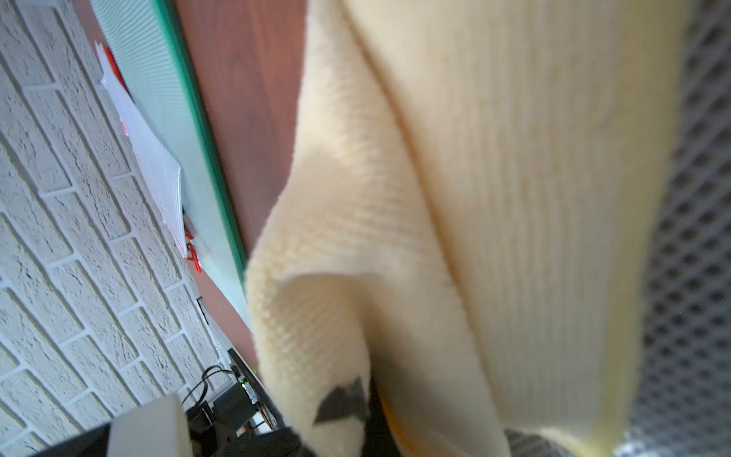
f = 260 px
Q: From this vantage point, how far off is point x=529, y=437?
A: About 7.9 cm
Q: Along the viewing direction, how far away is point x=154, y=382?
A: About 63.0 cm
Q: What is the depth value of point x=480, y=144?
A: About 5.0 cm
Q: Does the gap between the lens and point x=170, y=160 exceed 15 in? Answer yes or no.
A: No
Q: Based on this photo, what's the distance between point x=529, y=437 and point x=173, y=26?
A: About 23.7 cm
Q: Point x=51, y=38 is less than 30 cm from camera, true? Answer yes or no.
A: No
